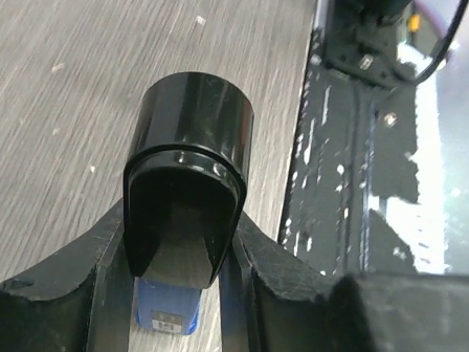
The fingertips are 100 millimetres off the table.
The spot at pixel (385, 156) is 0 millimetres above the table.
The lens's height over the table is 237 millimetres.
